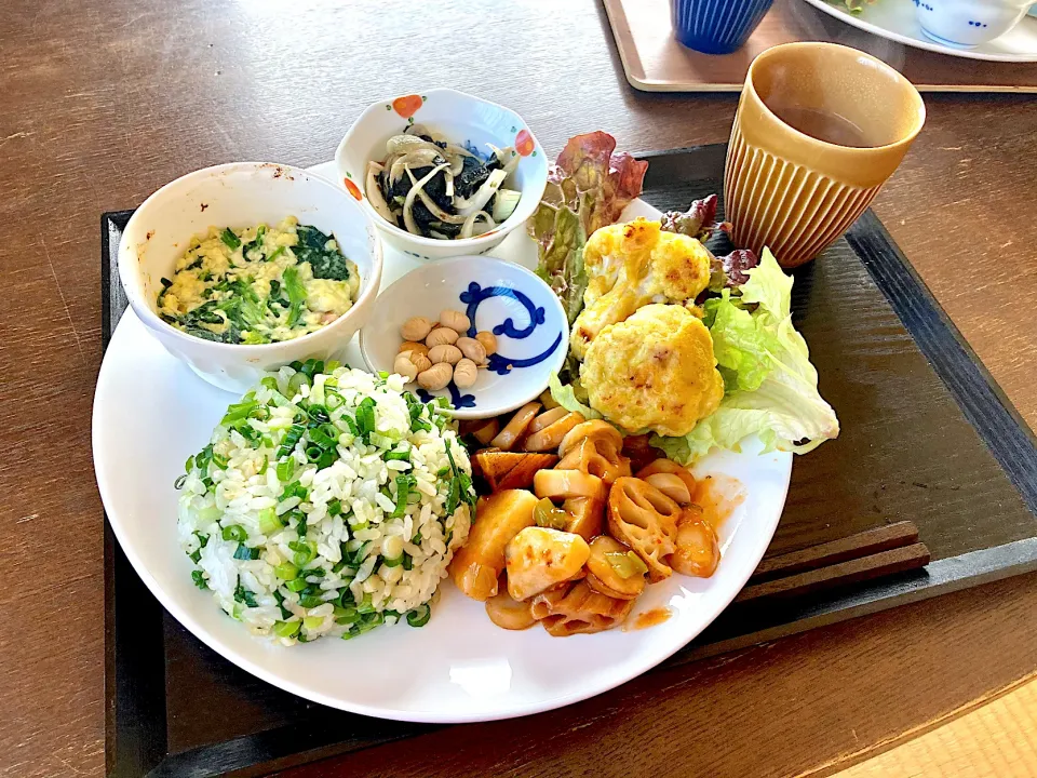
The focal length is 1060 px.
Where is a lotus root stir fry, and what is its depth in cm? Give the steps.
Position in the image: (577, 522)
Edges: (477, 513), (715, 533)
Apparent size = sqrt((715 - 477)^2 + (533 - 513)^2) = 239 px
Real size ≈ 8.3 cm
Distance = focal length * real size / apparent size = 1060 * 8.3 / 239 = 36.8 cm
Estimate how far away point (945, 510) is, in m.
0.414
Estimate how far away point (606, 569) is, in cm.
35.7
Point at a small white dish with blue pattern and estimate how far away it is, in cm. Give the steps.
Position in the image: (487, 310)
Edges: (375, 304), (567, 349)
Apparent size = sqrt((567 - 375)^2 + (349 - 304)^2) = 197 px
Real size ≈ 8.1 cm
Distance = focal length * real size / apparent size = 1060 * 8.1 / 197 = 43.6 cm
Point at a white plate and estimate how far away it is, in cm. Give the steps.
Position in the image: (390, 655)
Edges: (98, 482), (682, 644)
Apparent size = sqrt((682 - 98)^2 + (644 - 482)^2) = 606 px
Real size ≈ 20.4 cm
Distance = focal length * real size / apparent size = 1060 * 20.4 / 606 = 35.7 cm
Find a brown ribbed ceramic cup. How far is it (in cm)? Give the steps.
Position in the image: (815, 145)
Edges: (752, 249), (866, 54)
Apparent size = sqrt((866 - 752)^2 + (249 - 54)^2) = 226 px
Real size ≈ 9.4 cm
Distance = focal length * real size / apparent size = 1060 * 9.4 / 226 = 44.1 cm
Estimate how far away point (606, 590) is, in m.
0.357
